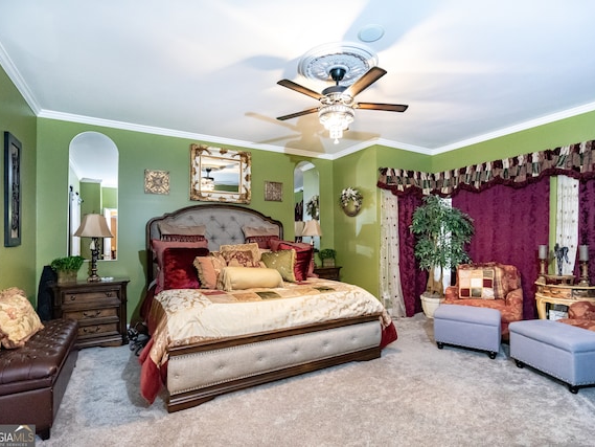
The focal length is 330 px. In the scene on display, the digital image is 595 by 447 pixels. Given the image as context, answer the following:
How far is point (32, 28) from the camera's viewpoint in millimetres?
2282

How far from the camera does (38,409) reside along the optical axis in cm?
196

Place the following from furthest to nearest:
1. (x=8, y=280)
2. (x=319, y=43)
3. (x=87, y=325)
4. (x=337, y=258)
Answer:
(x=337, y=258) → (x=87, y=325) → (x=8, y=280) → (x=319, y=43)

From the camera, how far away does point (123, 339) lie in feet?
11.9

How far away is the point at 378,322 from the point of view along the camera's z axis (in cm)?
321

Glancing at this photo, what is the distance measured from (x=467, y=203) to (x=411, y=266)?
1227mm

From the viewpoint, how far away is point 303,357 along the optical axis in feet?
9.26

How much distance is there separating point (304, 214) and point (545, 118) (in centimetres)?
387

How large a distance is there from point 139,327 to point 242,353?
204cm

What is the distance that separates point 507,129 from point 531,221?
4.03 ft

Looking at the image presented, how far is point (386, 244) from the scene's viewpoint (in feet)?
15.8

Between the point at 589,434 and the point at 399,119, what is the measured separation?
3.28 metres

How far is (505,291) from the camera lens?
3.88m

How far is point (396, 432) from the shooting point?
2.03 meters

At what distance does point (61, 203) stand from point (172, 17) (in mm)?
2819

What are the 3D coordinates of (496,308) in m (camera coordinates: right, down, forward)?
(2.20, 0.94, 3.58)

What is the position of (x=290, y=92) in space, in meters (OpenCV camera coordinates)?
(-0.07, -1.28, 3.21)

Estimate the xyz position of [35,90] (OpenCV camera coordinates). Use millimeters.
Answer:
(-2566, -1299, 3243)

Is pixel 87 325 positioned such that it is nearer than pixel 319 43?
No

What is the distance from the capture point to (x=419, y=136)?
15.1ft

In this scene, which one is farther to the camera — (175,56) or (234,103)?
(234,103)

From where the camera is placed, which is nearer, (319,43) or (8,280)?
(319,43)

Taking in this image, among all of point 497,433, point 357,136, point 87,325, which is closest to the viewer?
point 497,433
